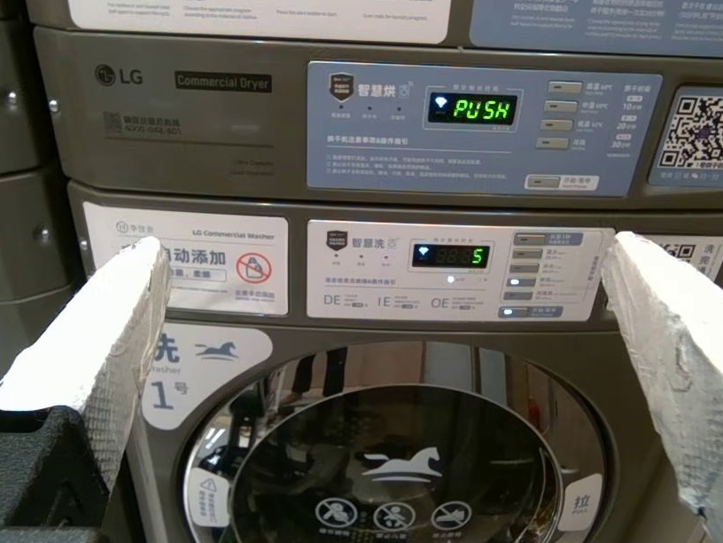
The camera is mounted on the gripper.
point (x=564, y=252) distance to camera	53 cm
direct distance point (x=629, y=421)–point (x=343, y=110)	49 cm
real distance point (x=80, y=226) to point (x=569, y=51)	45 cm
